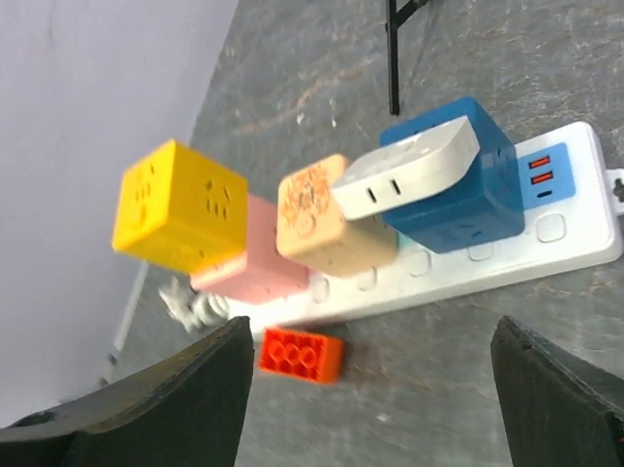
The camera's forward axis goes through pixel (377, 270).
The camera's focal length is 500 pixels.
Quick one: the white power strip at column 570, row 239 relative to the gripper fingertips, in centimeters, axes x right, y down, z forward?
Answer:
10.4, -3.3, 11.4
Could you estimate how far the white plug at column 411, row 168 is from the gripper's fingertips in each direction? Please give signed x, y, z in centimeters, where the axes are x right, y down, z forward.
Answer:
1.5, -5.9, 5.4
